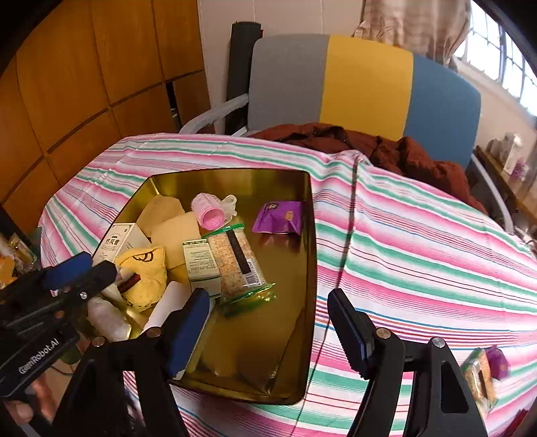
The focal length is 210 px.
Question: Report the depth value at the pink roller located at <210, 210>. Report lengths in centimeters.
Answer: Depth: 25.4 cm.

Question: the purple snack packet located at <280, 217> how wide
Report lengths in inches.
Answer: About 2.2 in.

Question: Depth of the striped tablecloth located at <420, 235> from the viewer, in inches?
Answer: Close to 10.5 in.

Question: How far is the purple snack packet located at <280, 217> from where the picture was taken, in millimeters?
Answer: The depth is 251 mm.

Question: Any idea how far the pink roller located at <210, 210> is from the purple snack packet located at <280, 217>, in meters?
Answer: It comes to 0.089 m.

